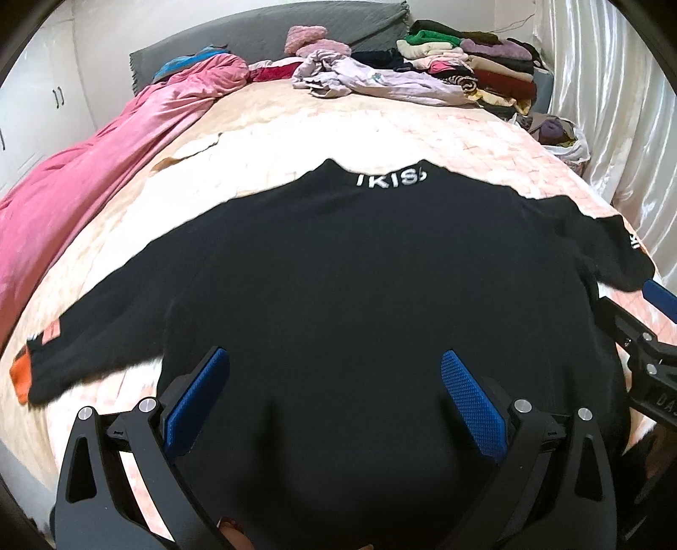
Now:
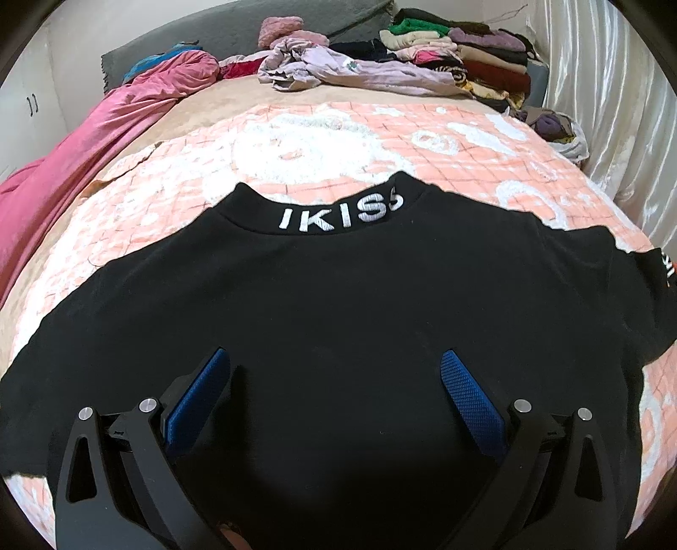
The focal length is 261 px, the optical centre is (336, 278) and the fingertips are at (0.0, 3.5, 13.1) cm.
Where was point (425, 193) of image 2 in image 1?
[439, 172]
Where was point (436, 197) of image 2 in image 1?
[445, 175]
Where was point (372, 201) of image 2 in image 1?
[409, 173]
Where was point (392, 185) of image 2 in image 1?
[419, 166]
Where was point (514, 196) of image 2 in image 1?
[501, 178]
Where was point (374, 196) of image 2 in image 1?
[411, 170]
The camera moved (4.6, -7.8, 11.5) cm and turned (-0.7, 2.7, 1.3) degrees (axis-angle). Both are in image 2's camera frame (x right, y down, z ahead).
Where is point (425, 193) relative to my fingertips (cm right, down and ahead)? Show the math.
In image 1: (439, 172)
Lens distortion: too large to triangulate
Estimated depth ≈ 18.7 cm
Right of the camera ≈ 6.9 cm
Down from the camera ≈ -6.5 cm
From the fingertips = (right, down, depth) − fingertips = (6.9, -6.5, 18.7) − (0.0, 3.5, 13.1) = (6.9, -10.0, 5.6) cm
If I closed now, would that point be between the fingertips? no
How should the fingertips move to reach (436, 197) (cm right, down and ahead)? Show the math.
In image 1: (445, 175)
Lens distortion: too large to triangulate
Estimated depth ≈ 18.4 cm
Right of the camera ≈ 7.7 cm
Down from the camera ≈ -6.2 cm
From the fingertips = (right, down, depth) − fingertips = (7.7, -6.2, 18.4) − (0.0, 3.5, 13.1) = (7.7, -9.7, 5.3) cm
If I closed now, would that point be between the fingertips? no
